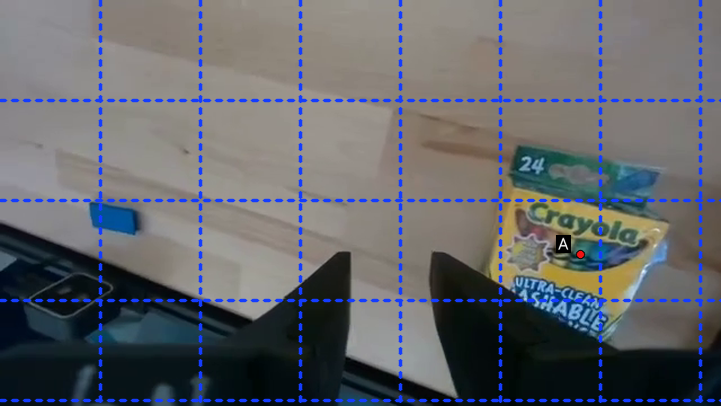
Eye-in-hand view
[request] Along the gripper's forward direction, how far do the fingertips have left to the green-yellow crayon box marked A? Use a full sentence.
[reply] The along-axis distance from the fingertips to the green-yellow crayon box marked A works out to 6.7 centimetres.
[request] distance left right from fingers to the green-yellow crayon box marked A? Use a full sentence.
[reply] The side-to-side move that centers the gripper on the green-yellow crayon box marked A is 10.1 centimetres to the right.
